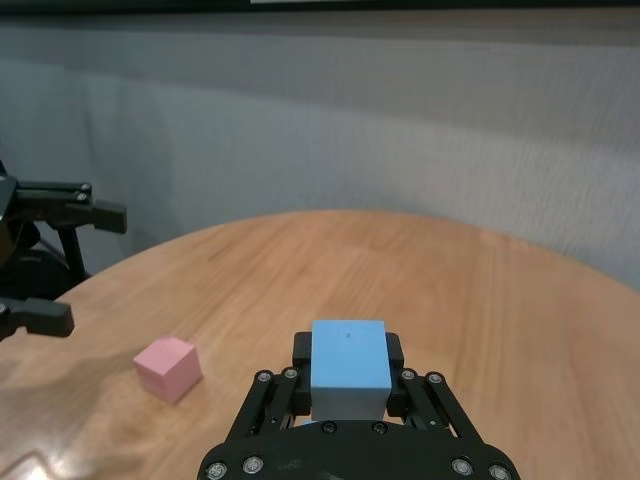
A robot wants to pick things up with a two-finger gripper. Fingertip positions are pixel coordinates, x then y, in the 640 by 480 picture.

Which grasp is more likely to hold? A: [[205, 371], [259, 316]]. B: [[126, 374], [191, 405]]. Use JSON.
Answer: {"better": "B", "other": "finger_hits_object"}

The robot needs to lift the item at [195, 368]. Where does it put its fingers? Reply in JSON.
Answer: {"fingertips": [[138, 411], [200, 348]]}

